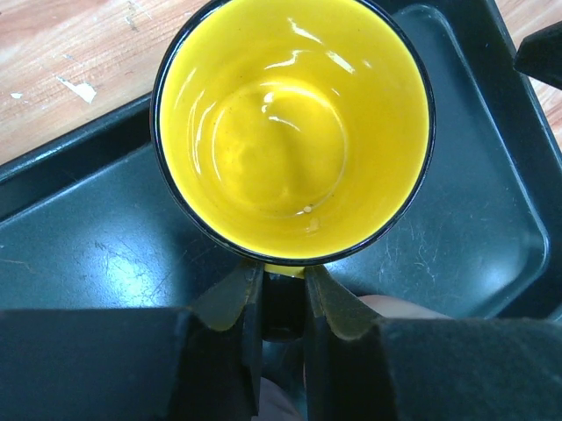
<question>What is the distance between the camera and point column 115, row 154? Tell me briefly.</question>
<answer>The depth at point column 115, row 154 is 167 mm.</answer>
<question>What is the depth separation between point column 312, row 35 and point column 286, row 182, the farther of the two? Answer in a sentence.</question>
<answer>Taking point column 312, row 35 as the reference, point column 286, row 182 is farther away by 24 mm.</answer>
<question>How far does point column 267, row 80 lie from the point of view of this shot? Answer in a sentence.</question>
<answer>Point column 267, row 80 has a depth from the camera of 132 mm.</answer>
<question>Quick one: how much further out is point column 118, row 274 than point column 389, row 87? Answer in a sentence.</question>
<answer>The range offset of point column 118, row 274 beyond point column 389, row 87 is 54 mm.</answer>
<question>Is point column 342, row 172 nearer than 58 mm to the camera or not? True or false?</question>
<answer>False</answer>
